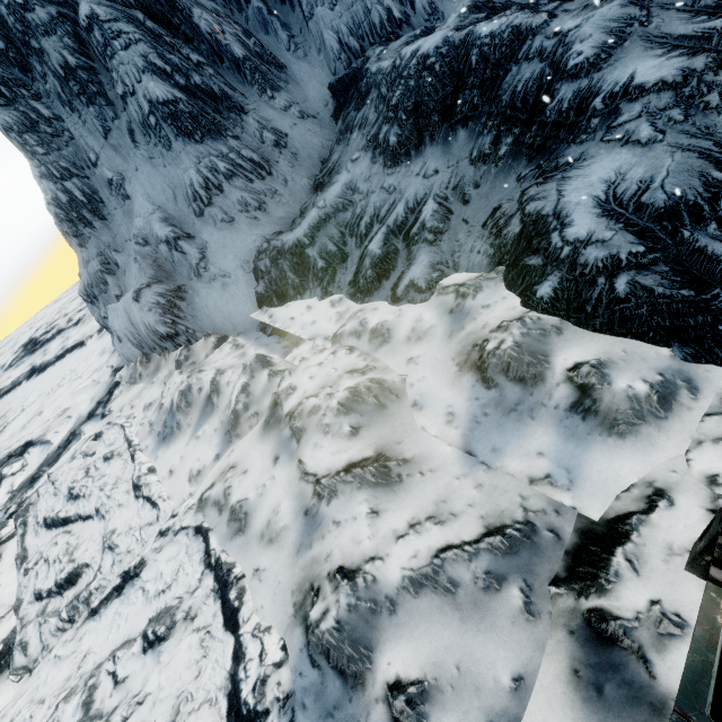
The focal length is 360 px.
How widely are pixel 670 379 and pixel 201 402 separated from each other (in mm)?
10691

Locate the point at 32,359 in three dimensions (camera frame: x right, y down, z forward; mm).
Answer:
(-21008, -108, 23062)

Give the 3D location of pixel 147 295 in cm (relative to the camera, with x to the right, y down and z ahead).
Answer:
(-754, -233, 1273)

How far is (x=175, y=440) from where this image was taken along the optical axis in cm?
1040

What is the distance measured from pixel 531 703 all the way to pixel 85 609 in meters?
9.03

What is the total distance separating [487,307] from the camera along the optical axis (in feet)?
24.2

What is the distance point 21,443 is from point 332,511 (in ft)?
53.5

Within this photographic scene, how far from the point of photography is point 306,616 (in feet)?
18.0

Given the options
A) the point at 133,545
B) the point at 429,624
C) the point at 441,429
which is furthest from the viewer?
the point at 133,545

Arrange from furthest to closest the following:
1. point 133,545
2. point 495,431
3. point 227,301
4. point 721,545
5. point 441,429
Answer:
point 227,301
point 133,545
point 441,429
point 495,431
point 721,545

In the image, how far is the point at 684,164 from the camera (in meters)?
5.60

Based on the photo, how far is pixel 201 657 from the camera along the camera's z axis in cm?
613

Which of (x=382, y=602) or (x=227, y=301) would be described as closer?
(x=382, y=602)

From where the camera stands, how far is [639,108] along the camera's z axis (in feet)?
20.5

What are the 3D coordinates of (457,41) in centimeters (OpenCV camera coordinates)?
(249, -827, 934)

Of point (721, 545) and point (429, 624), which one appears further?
point (429, 624)

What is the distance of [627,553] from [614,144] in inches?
259

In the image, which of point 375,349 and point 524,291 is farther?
point 375,349

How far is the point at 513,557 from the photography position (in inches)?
189

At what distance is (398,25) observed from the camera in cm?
1402

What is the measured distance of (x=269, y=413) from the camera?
29.9 feet

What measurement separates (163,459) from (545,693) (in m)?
9.85

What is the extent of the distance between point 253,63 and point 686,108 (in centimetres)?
1436
